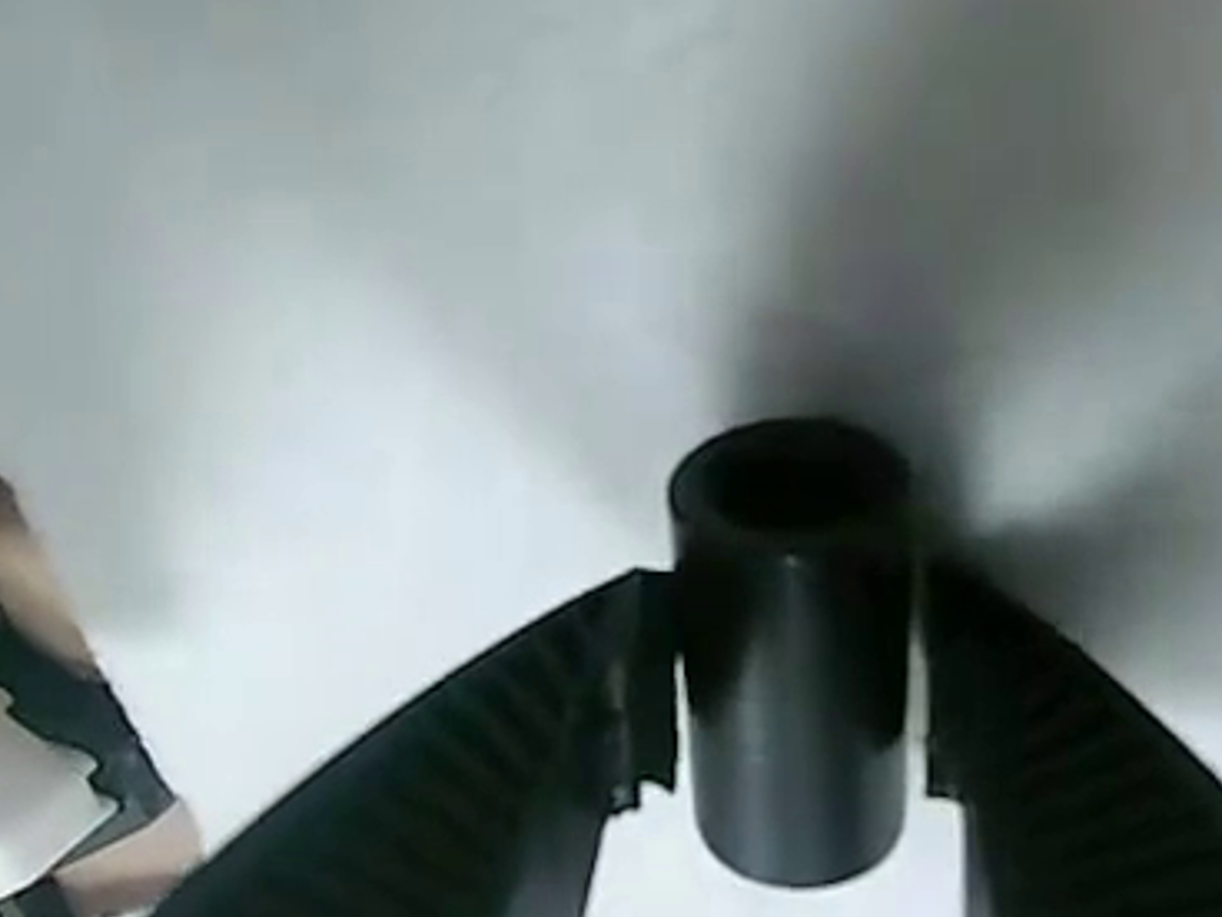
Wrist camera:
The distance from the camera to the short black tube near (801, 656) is 5 inches.
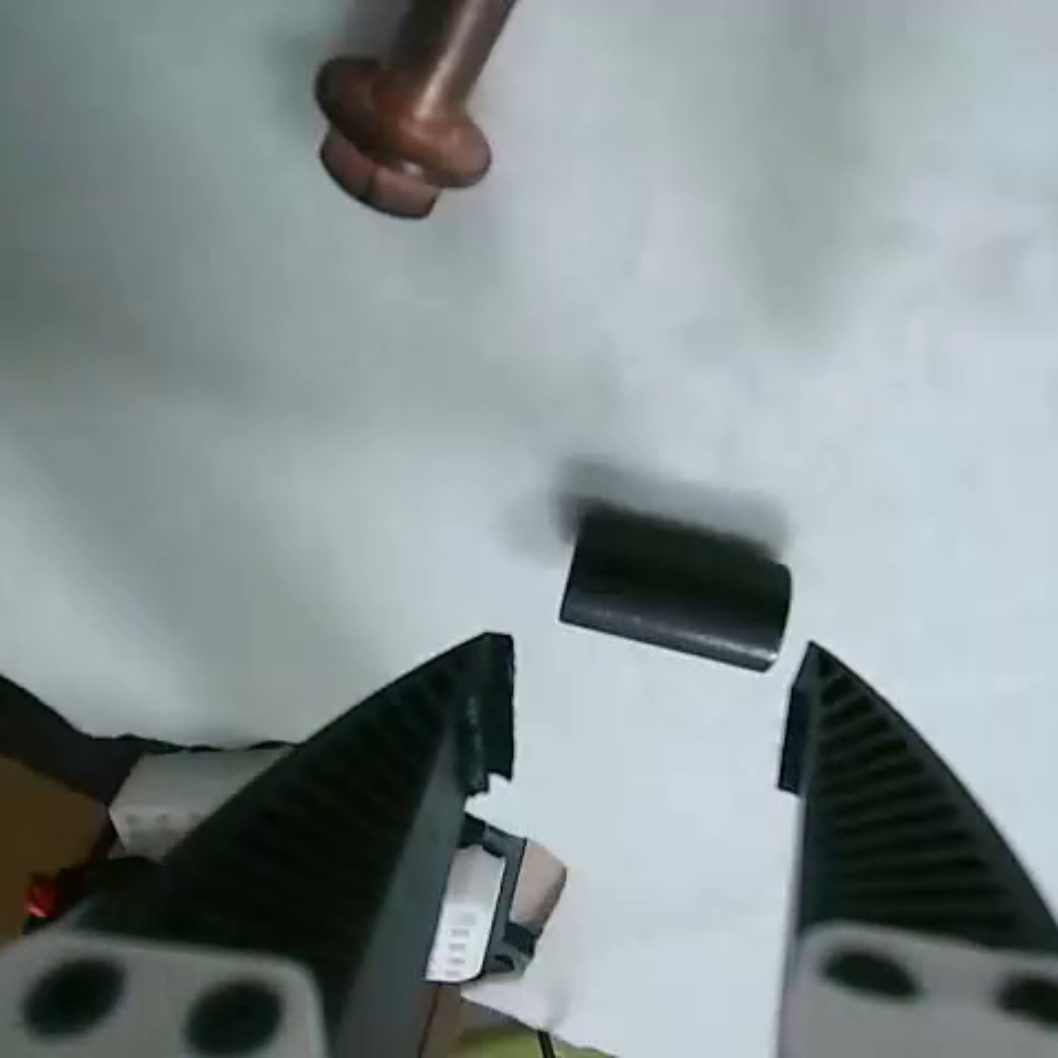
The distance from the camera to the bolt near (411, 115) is 4 inches.
